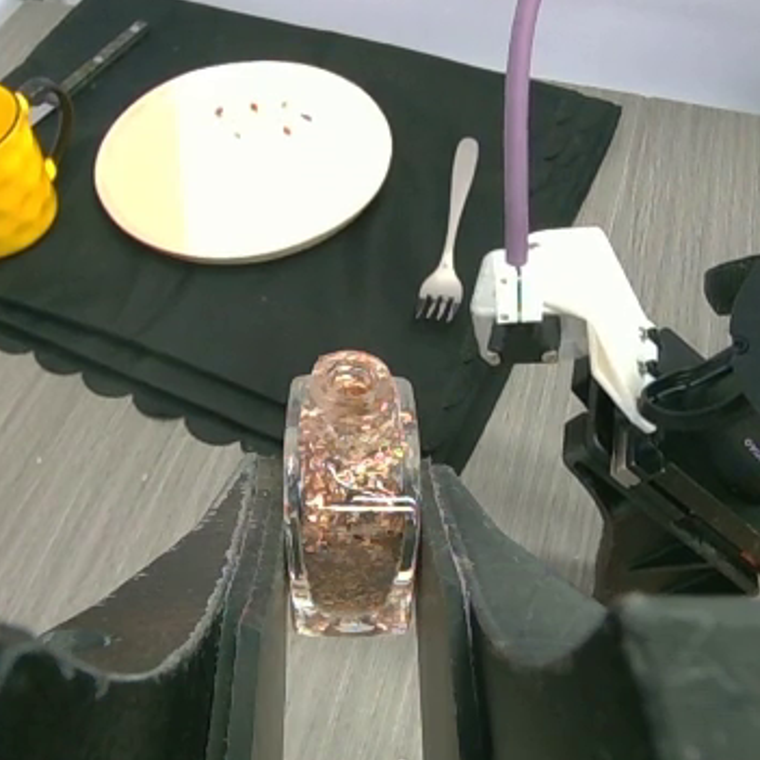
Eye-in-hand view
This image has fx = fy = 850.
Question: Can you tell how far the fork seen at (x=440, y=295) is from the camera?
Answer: 52.8 centimeters

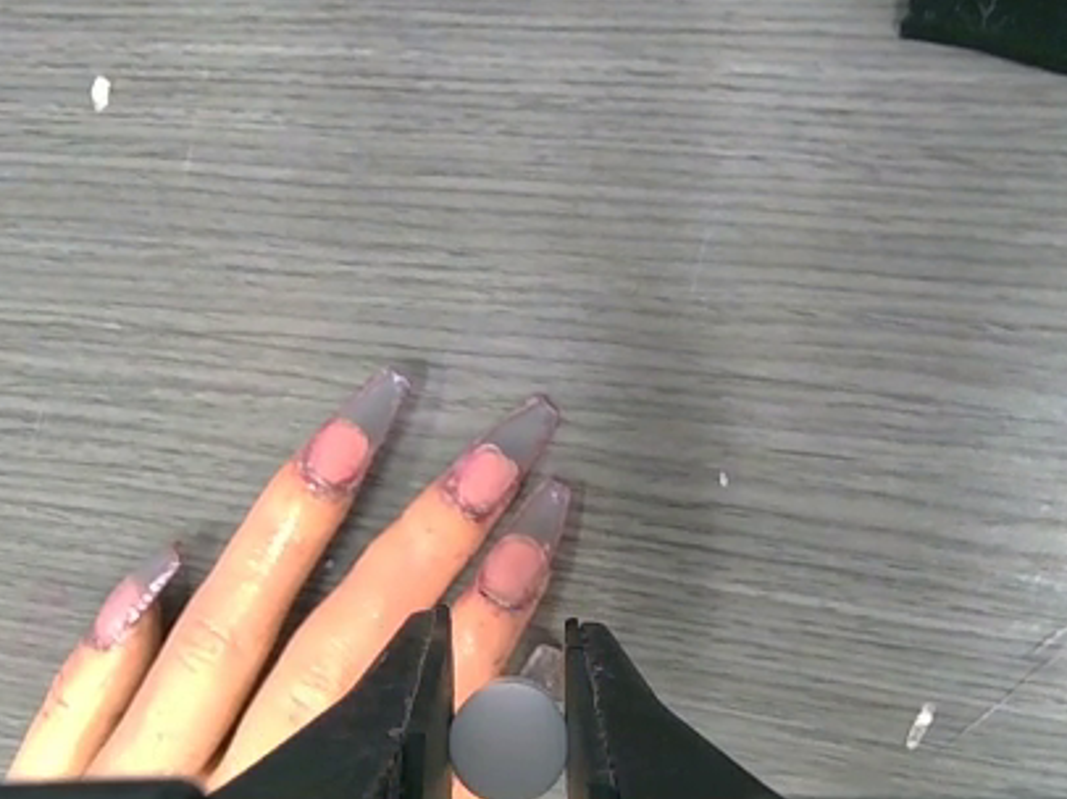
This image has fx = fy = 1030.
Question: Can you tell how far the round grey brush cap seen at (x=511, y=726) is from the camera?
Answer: 11.6 centimeters

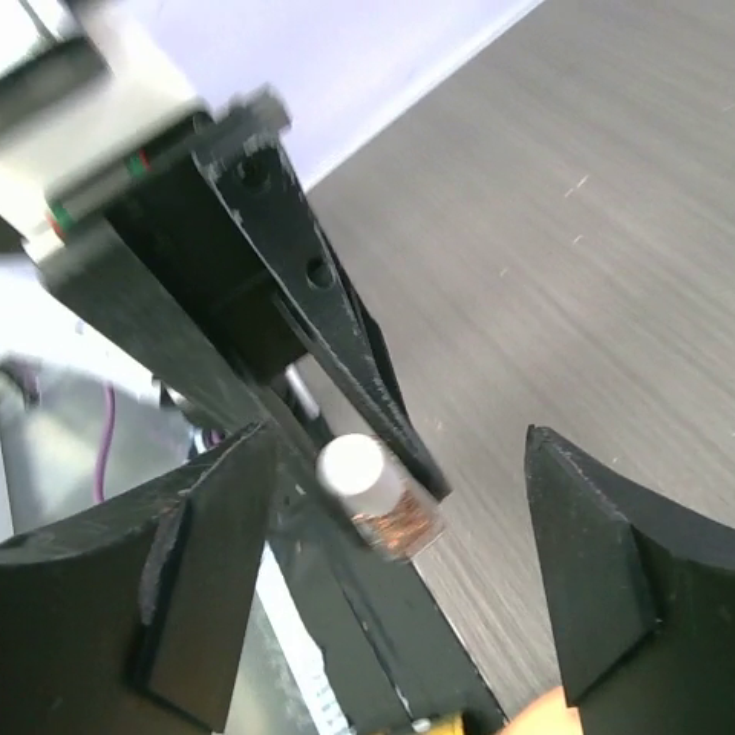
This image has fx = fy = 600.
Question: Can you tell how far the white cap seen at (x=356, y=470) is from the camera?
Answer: 14.8 centimeters

